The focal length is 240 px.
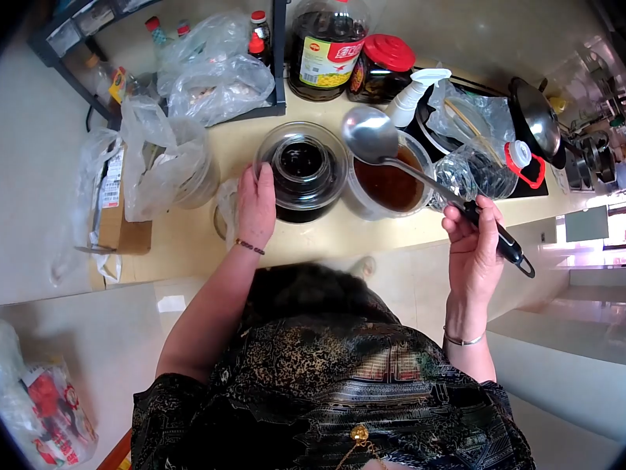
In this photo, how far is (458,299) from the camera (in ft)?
0.815

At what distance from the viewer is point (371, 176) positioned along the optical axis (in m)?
0.478

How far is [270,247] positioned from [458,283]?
1.224 feet

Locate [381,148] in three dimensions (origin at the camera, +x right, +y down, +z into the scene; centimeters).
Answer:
(9.7, -12.5, 32.1)

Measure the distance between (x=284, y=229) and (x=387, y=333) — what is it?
1.072ft

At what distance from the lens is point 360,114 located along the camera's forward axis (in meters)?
0.307

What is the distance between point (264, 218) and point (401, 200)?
293mm

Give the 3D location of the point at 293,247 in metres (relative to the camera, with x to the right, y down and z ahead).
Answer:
(-0.043, 0.028, 0.519)

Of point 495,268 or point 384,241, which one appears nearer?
point 495,268

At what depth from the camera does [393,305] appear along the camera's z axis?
1441 millimetres

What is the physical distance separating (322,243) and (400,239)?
18.2 centimetres

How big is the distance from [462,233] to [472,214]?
3.5 cm

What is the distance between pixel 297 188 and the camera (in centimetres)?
36.4

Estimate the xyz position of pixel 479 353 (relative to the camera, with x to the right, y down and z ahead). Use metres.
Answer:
(0.227, 0.163, 0.243)

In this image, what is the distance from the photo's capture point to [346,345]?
0.226 meters

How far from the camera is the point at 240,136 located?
538mm

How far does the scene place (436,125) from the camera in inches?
18.86

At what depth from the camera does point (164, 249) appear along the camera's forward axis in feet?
1.576

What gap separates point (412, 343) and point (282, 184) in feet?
0.912
